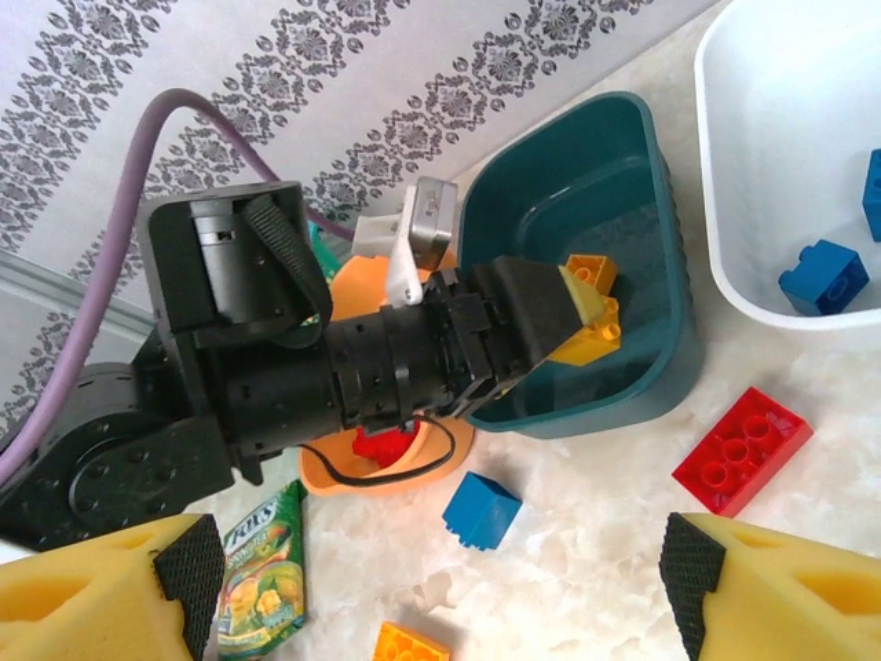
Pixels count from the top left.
**Question:** Is pulling the blue brick at 481,510 to the left in the photo a way to move it away from the red brick at 744,448?
1: no
2: yes
**Answer:** 2

**Question:** If the red brick at 744,448 tows the blue brick at 481,510 behind it, which way is the pair heading in the image, right or left?
1: left
2: right
**Answer:** 2

